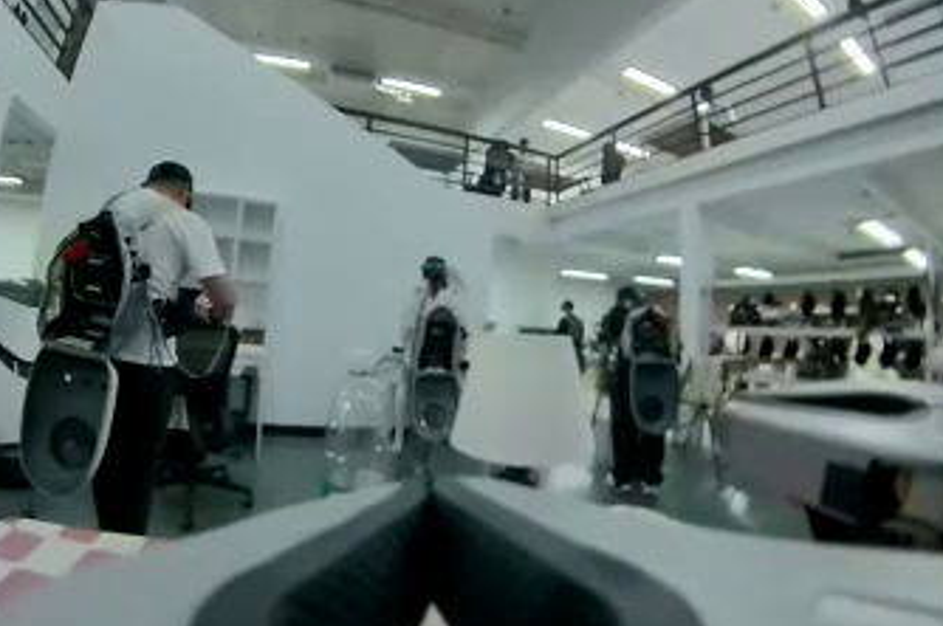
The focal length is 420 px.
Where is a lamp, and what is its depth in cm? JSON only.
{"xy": [520, 415], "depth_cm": 51.9}
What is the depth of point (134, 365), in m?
1.214
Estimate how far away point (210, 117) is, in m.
2.878
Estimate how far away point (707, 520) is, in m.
1.881
